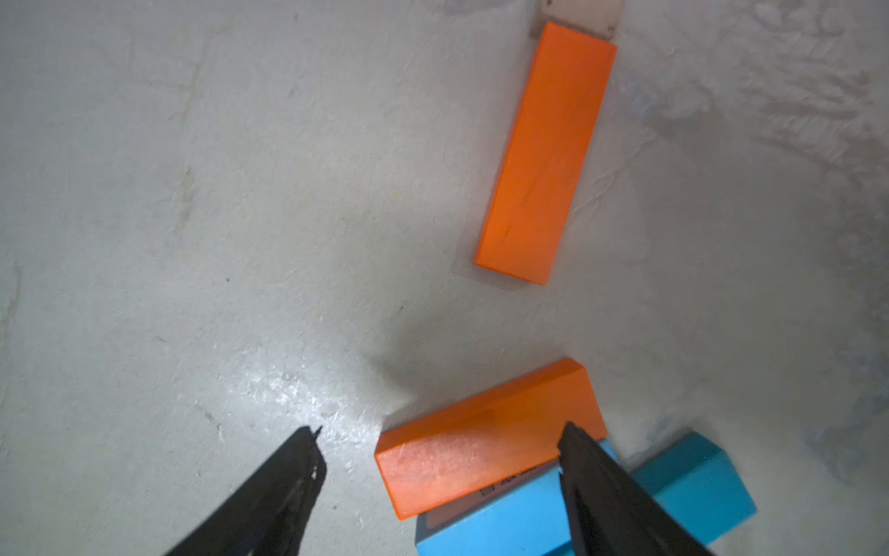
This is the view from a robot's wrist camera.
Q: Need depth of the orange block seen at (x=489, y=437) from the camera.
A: 12.4 centimetres
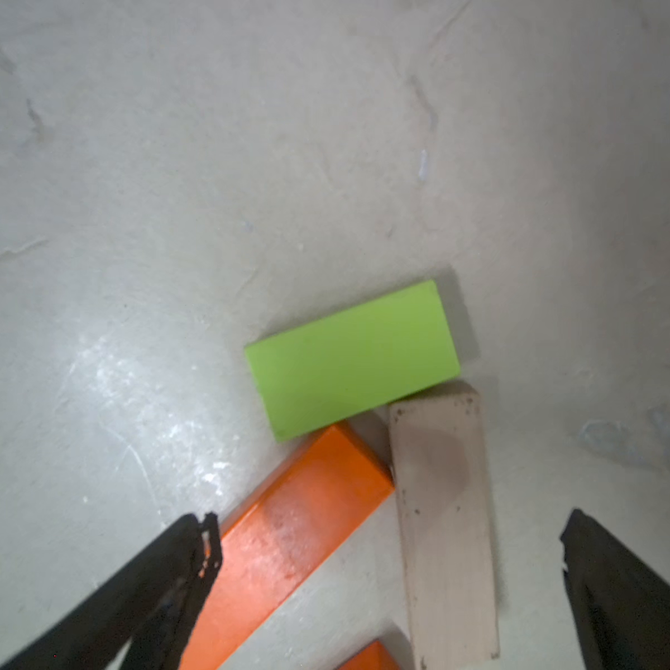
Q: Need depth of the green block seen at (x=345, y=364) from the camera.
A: 11.5 centimetres
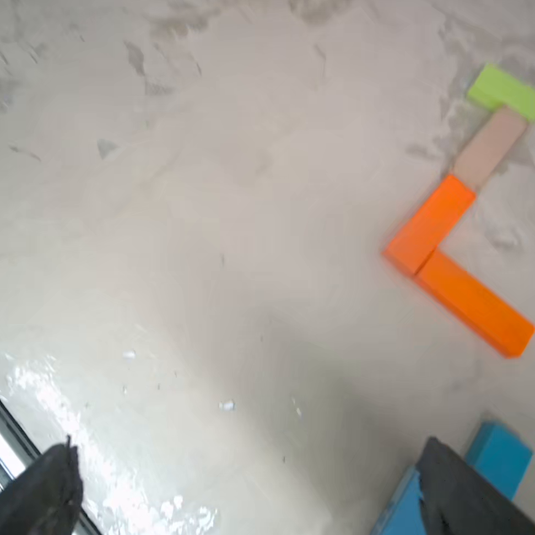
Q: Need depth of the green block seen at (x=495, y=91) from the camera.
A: 34.3 centimetres
